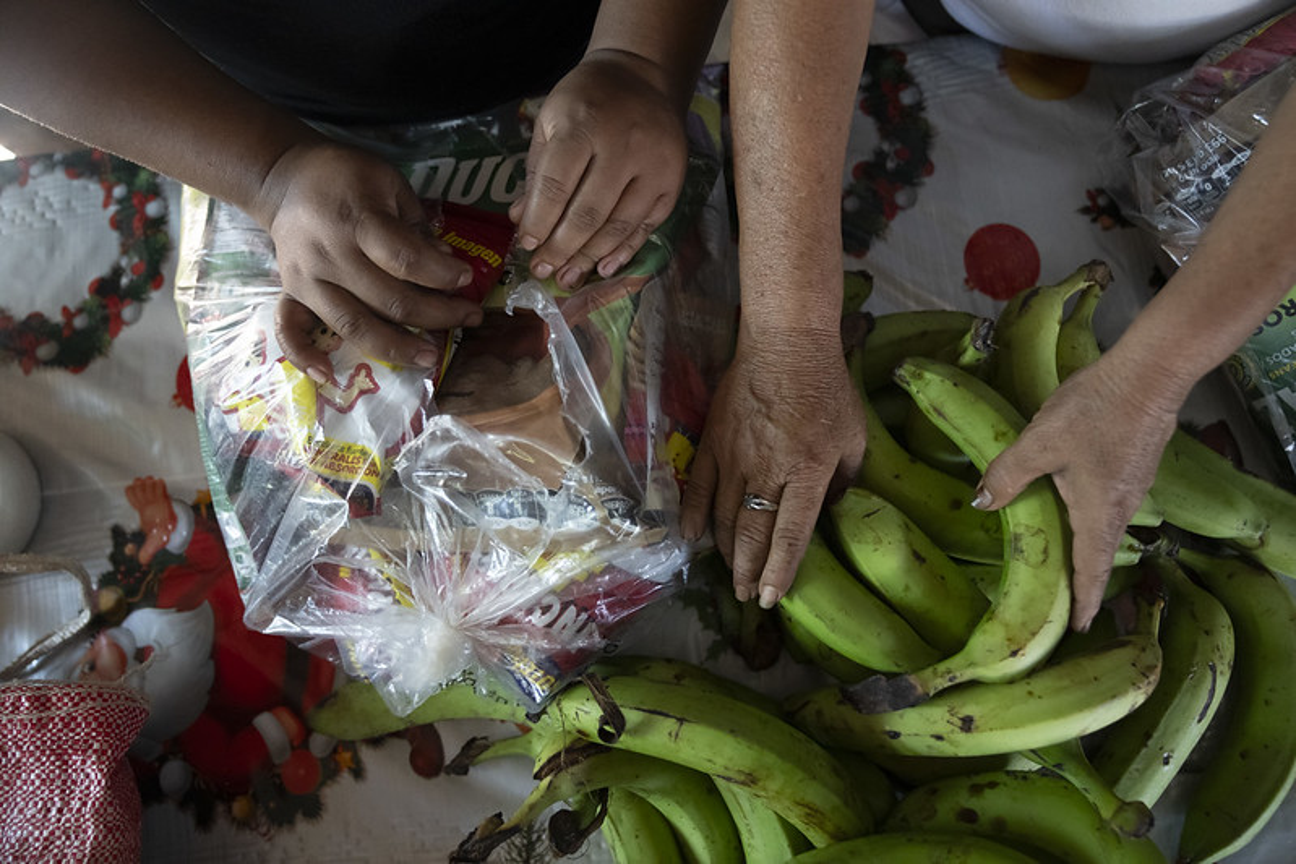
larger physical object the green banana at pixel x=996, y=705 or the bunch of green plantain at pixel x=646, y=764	the bunch of green plantain
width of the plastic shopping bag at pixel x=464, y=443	40.7 cm
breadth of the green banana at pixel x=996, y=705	4.4 cm
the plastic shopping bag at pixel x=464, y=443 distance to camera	84.4 cm
